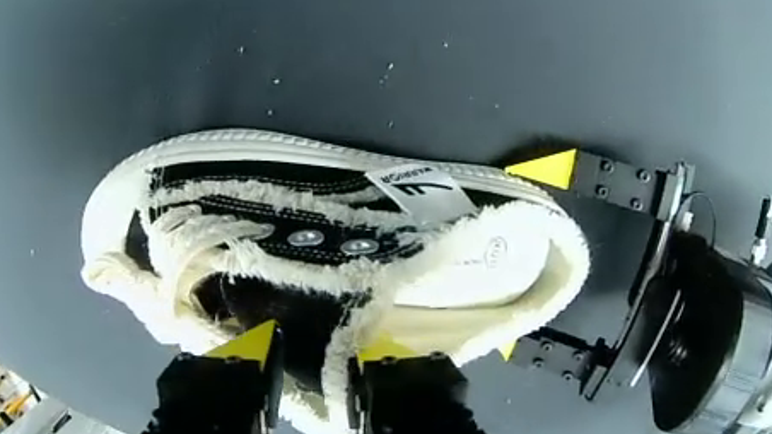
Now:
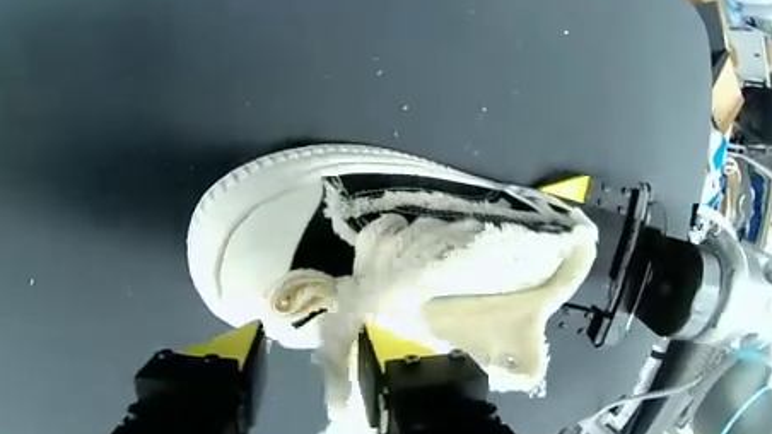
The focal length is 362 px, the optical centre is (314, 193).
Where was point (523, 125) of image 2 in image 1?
[467, 82]
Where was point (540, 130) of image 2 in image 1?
[501, 87]
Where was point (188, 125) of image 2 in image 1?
[101, 128]
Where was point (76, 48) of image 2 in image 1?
[34, 78]
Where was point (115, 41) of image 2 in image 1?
[53, 69]
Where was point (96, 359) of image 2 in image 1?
[78, 315]
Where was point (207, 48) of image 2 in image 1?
[106, 62]
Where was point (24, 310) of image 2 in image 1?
[32, 273]
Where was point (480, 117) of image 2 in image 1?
[390, 78]
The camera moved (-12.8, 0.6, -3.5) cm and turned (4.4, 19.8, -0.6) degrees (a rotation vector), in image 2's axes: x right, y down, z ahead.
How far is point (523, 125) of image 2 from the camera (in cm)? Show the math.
Same point in image 1: (467, 82)
Lens distortion: too large to triangulate
Depth ≈ 21.7 cm
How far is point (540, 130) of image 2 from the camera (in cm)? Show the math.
Same point in image 1: (501, 87)
Lens distortion: too large to triangulate
Depth ≈ 22.1 cm
